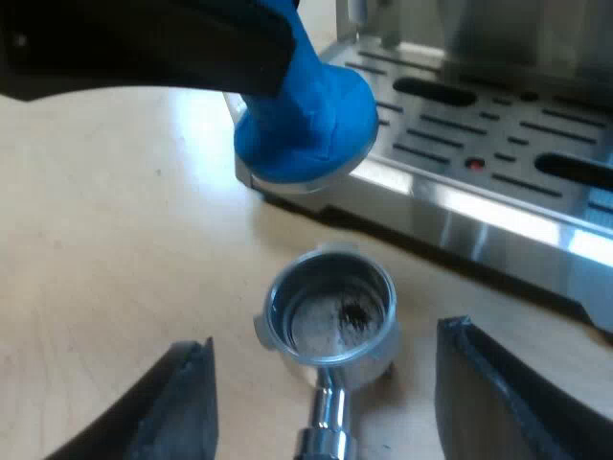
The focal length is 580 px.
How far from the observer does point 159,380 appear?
9.5 cm

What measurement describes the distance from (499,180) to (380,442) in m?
0.14

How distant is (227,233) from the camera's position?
0.40m

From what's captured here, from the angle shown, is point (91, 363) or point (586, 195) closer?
point (586, 195)

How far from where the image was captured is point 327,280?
0.953 ft

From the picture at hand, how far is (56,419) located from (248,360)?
0.352 feet

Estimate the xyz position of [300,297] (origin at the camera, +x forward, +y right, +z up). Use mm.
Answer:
(286, -7, -28)

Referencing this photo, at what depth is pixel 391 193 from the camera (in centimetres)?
32.4

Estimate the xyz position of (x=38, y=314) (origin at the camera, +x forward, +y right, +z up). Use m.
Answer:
(0.373, -0.175, -0.047)

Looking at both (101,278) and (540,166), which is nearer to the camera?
(540,166)

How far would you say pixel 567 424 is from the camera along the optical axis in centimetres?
7.6

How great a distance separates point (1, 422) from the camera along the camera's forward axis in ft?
1.06

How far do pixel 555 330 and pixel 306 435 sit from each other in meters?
0.14

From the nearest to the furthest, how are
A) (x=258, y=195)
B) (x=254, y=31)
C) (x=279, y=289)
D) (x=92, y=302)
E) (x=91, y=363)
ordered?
(x=254, y=31) < (x=279, y=289) < (x=91, y=363) < (x=92, y=302) < (x=258, y=195)

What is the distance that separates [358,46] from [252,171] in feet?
0.86

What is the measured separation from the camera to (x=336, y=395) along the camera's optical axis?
262mm

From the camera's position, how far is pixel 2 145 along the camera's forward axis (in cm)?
52.4

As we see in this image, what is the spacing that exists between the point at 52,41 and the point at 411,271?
24.3 centimetres

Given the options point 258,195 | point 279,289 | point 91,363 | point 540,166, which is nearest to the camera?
point 279,289

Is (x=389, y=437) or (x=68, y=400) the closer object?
(x=389, y=437)

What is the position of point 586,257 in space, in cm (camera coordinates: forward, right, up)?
(26.9, 12.4, -0.8)

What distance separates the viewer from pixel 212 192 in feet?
1.41

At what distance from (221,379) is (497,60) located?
0.854 ft
